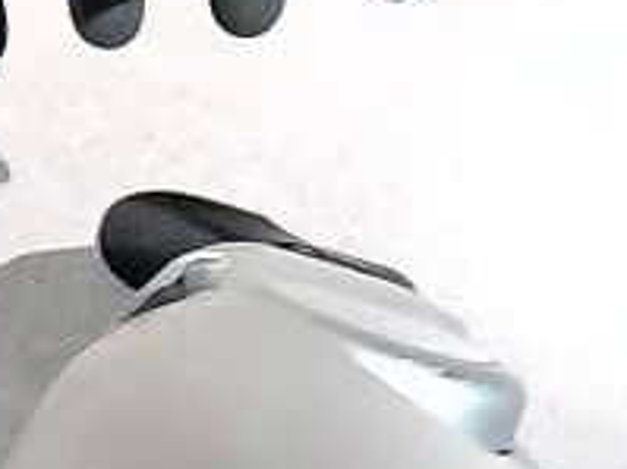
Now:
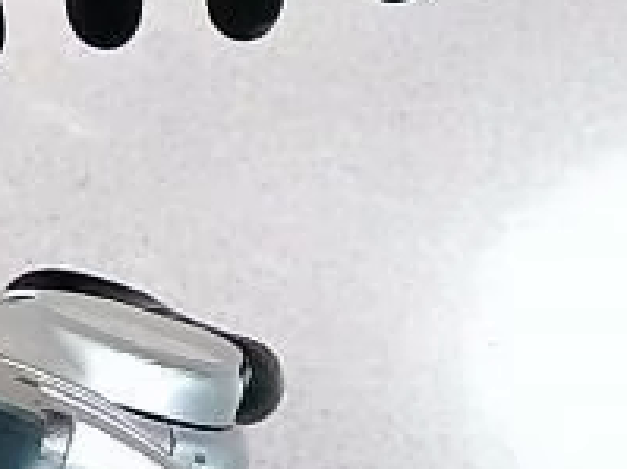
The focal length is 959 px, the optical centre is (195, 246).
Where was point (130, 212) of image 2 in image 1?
[235, 125]
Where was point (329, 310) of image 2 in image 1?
[471, 227]
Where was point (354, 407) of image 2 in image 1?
[504, 334]
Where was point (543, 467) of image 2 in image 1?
out of view
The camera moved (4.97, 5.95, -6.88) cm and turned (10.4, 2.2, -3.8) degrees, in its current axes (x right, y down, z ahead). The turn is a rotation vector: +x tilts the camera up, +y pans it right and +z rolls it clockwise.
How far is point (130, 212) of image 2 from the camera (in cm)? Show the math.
Same point in image 1: (235, 125)
Lens distortion: small
Corrected for the turn = (235, 125) rotated by (-10.4, -2.2, 3.8) degrees = (200, 301)
Shift in y = 301 - 212 = 89 px
Pixels from centre = 301 - 246 = 55 px
Depth = (focal length × move down - pixels from centre × move ahead) / shift = (959 × 5.95 - 55 × (-6.88)) / 89 = (5706.05 - (-378.4)) / 89 = 6084.45 / 89 = 68.4 cm
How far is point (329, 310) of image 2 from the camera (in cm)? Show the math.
Same point in image 1: (471, 227)
Lens distortion: small
Corrected for the turn = (471, 227) rotated by (-10.4, -2.2, 3.8) degrees = (430, 419)
Shift in y = 419 - 310 = 109 px
Pixels from centre = 419 - 246 = 173 px
Depth = (focal length × move down - pixels from centre × move ahead) / shift = (959 × 5.95 - 173 × (-6.88)) / 109 = (5706.05 - (-1190.24)) / 109 = 6896.29 / 109 = 63.3 cm
